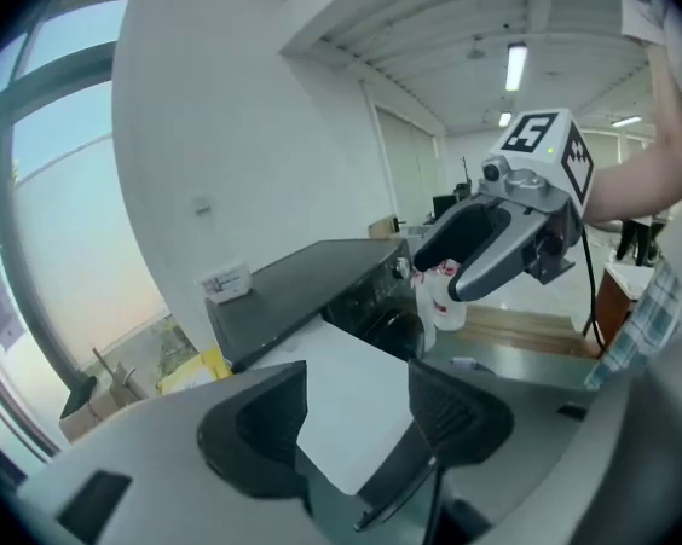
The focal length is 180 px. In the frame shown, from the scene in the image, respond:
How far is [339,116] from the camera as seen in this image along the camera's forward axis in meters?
1.448

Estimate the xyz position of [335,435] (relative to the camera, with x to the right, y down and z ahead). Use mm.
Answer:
(-10, 193, 174)

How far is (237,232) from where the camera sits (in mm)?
1000

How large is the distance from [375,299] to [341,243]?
1.240ft

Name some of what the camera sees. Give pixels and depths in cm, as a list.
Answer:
- white panel [334,394]: 22.6 cm

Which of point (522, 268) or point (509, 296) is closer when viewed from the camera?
point (522, 268)

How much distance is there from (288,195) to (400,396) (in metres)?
1.312

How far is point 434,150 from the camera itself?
13.319 ft

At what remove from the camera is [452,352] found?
1105 millimetres

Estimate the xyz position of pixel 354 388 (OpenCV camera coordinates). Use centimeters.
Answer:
(1.7, 16.1, 22.7)

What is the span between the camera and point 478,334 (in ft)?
3.833

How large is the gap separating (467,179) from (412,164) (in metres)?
1.248

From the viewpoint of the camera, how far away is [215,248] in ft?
3.024

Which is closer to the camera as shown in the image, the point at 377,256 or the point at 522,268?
the point at 522,268

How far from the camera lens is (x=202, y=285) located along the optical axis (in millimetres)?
490

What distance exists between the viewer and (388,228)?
2095 millimetres

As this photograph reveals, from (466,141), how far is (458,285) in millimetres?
6073

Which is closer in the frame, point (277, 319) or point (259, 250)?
point (277, 319)
